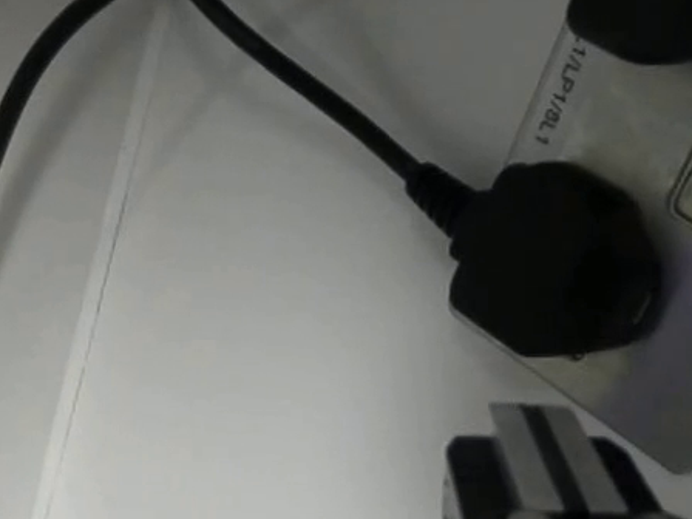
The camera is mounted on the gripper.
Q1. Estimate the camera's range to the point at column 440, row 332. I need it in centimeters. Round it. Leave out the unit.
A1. 33

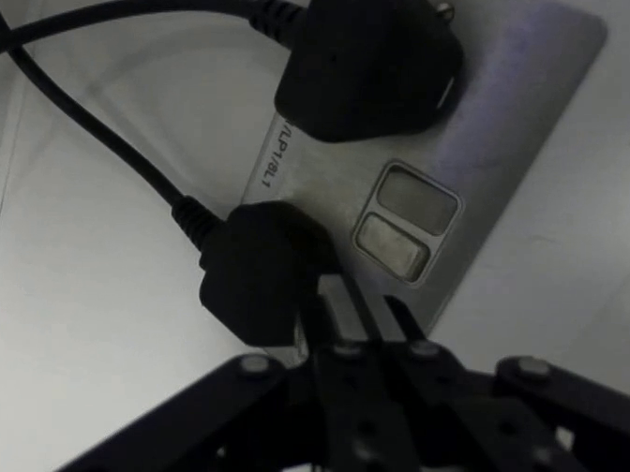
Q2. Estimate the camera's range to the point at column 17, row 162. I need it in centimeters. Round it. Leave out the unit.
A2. 34

